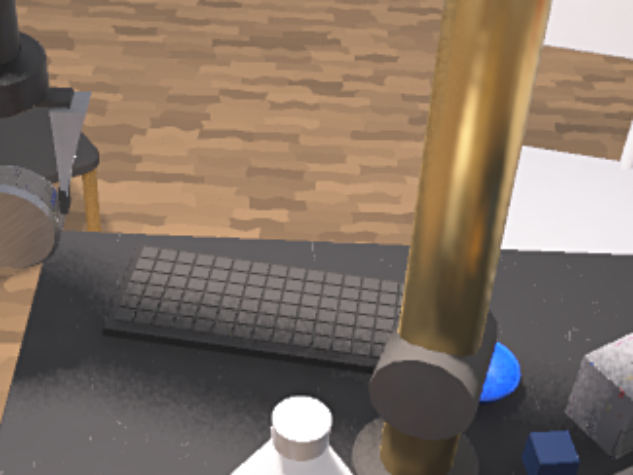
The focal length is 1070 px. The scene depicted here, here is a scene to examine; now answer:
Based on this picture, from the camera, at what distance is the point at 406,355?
30.24 inches

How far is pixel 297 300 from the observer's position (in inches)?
41.48

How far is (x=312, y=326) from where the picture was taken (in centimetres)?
102.7

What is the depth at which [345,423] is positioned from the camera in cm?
95.4

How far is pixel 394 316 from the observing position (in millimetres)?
1050

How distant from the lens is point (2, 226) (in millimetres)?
859

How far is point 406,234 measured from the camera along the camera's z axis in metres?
2.711

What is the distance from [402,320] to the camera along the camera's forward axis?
0.783m

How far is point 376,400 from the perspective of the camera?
79.7 centimetres
